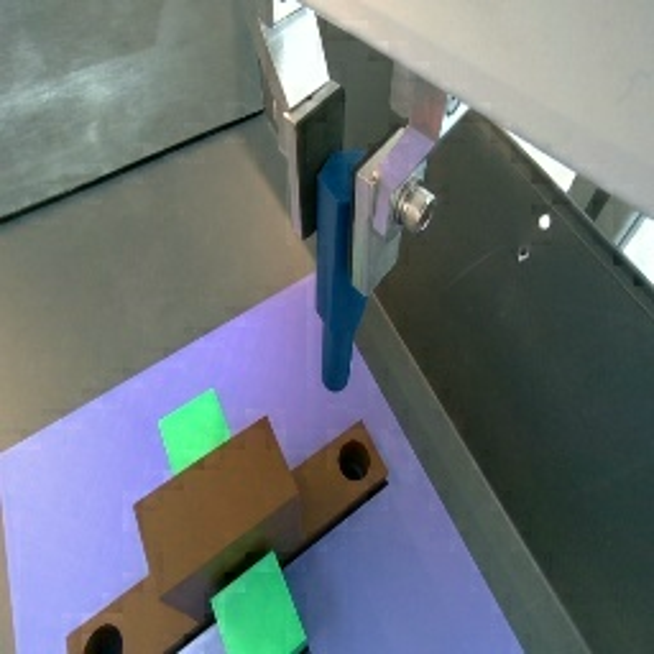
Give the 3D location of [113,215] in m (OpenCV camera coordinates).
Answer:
(-0.210, -0.085, 0.403)

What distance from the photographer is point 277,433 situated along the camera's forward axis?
0.255 m

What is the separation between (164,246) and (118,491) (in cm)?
20.4

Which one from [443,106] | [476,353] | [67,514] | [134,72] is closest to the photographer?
[443,106]

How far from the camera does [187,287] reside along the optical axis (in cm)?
36.8

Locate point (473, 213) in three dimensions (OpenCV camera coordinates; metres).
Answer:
(0.106, -0.058, 0.272)

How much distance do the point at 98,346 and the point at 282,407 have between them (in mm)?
184

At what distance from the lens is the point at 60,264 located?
375 millimetres

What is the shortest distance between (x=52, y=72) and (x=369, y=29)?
44.4 centimetres

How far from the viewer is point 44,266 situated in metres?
0.373

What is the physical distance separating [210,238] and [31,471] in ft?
0.698

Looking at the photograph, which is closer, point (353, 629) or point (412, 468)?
point (353, 629)

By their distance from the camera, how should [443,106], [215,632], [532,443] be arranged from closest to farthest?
[443,106]
[215,632]
[532,443]

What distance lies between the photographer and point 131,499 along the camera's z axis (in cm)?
23.5

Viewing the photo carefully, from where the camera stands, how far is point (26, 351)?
335mm

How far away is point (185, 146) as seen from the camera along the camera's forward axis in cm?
45.0

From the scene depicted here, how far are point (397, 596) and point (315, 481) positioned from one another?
6.4cm

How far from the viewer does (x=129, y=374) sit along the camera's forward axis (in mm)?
329

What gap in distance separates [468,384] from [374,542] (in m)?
0.124

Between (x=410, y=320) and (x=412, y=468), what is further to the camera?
(x=410, y=320)

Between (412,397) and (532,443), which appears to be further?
(412,397)

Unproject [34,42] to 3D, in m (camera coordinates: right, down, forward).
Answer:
(-0.281, -0.210, 0.389)

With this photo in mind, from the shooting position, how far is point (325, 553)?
22.5cm
